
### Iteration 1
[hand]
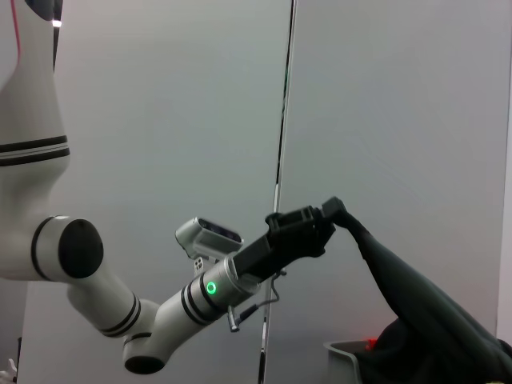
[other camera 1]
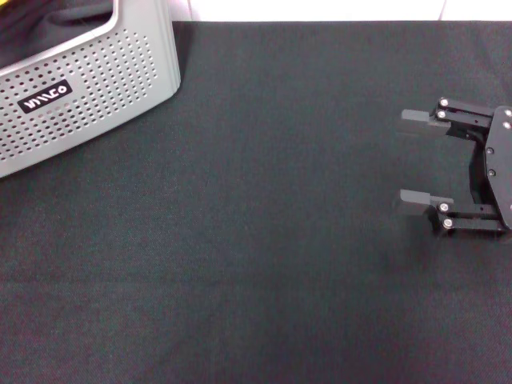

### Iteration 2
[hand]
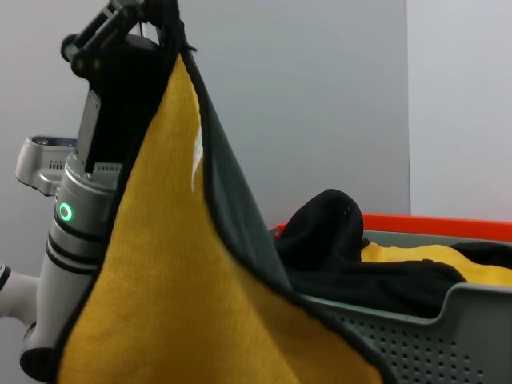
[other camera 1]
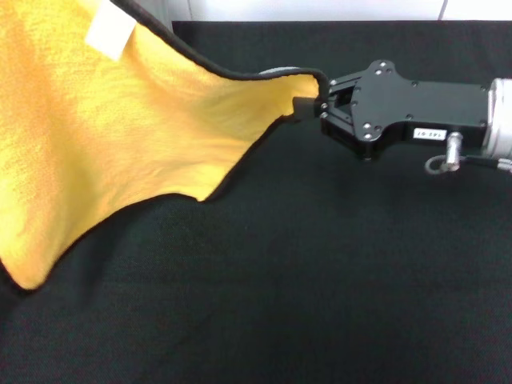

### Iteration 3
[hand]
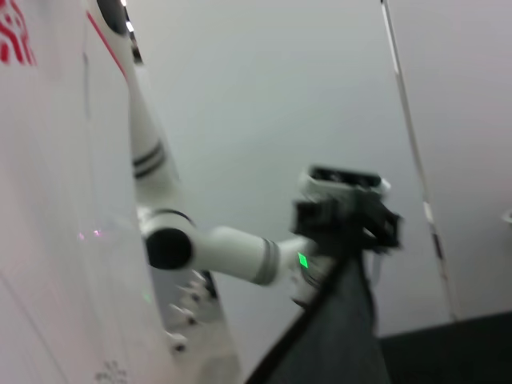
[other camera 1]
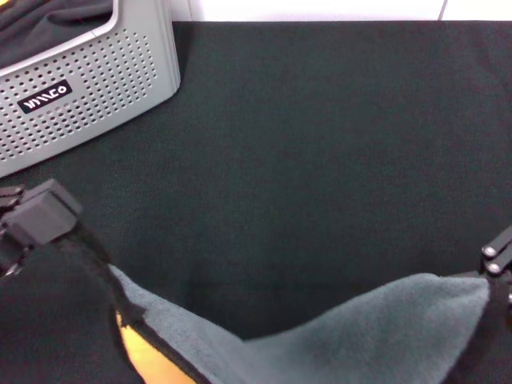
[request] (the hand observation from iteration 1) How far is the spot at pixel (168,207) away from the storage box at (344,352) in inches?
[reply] It's about 14.2 inches.
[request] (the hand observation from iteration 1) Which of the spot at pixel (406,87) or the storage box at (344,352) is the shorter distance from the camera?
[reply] That would be the storage box at (344,352).
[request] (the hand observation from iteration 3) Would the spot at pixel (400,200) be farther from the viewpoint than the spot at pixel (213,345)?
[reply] no
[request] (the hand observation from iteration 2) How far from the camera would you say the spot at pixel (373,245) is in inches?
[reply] The camera is 23.1 inches from the spot at pixel (373,245).
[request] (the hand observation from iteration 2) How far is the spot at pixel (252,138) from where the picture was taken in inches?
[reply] Around 27.7 inches.
